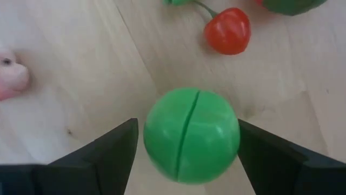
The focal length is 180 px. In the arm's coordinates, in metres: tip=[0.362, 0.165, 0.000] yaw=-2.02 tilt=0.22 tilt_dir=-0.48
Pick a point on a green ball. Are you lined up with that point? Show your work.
Green ball: pixel (190, 134)
Spot straight below the gripper: (189, 125)
Offset right in the picture ~ -0.003 m
Offset up in the picture ~ 0.005 m (measured parallel to the ground, though from here the point appears below the landing spot)
Picture right, in the arm's axes = (cos(yaw), sin(yaw)) = (cos(-2.02), sin(-2.02)) = (-0.434, -0.901)
Picture up, in the arm's axes = (-sin(yaw), cos(yaw)) = (0.901, -0.434)
Move = offset right * picture right + offset up * picture up = -0.003 * (-0.434, -0.901) + 0.005 * (0.901, -0.434) = (0.006, 0.001) m
Goal = tip + move = (0.362, 0.165) + (0.006, 0.001) = (0.368, 0.166) m
Distance to move = sqrt(0.006**2 + 0.001**2) = 0.006 m
Lined up (within 0.02 m)? 0.006 < 0.02, so yes
